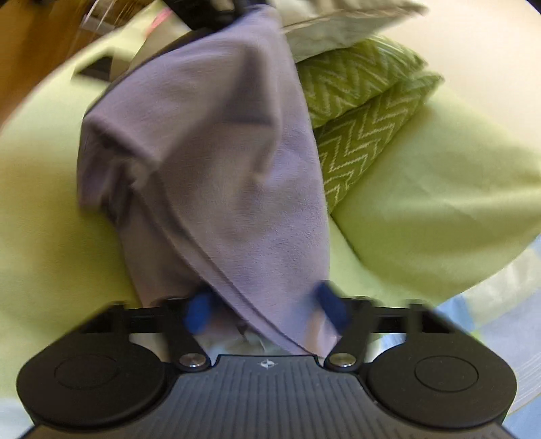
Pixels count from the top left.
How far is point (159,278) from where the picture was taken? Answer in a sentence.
I'd say 12.8 centimetres.
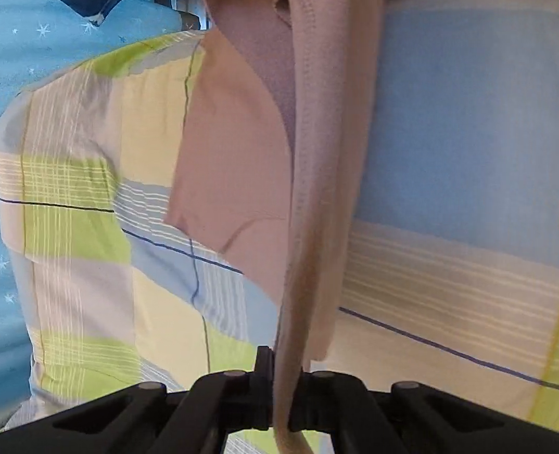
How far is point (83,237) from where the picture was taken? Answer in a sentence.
I'd say 51.4 centimetres.
